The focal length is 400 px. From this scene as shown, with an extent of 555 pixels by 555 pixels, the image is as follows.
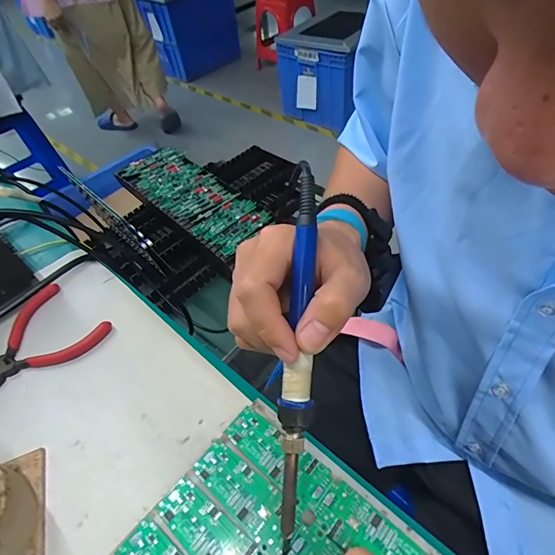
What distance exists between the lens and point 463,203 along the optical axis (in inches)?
10.55

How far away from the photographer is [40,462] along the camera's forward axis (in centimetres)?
27.6

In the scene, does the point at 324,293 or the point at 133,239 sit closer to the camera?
the point at 324,293

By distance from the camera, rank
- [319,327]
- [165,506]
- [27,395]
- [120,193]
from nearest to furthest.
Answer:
[319,327] → [165,506] → [27,395] → [120,193]

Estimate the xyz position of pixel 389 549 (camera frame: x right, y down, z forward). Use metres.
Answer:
(0.061, 0.148, 0.218)

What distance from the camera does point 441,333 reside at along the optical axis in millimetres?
346

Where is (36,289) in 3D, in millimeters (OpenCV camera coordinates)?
(-227, 11, 373)

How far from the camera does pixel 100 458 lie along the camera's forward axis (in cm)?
27.5

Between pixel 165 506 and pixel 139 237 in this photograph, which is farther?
pixel 139 237

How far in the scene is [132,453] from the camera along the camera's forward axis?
0.905ft

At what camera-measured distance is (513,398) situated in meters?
0.31

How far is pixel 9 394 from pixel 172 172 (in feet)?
1.94

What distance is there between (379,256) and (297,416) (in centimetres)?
17.3

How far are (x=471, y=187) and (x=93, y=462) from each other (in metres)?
0.31

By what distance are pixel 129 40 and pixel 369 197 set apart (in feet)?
6.62

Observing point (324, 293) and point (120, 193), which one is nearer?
point (324, 293)

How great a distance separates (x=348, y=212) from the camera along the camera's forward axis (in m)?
0.32

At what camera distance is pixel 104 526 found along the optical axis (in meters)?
0.25

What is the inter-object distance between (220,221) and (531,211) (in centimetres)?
53.0

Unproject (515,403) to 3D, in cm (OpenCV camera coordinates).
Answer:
(18.5, 9.7, 30.8)

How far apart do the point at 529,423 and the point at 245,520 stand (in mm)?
231

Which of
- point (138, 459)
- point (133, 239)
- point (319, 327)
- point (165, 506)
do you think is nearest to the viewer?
point (319, 327)

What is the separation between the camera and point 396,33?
0.27 meters
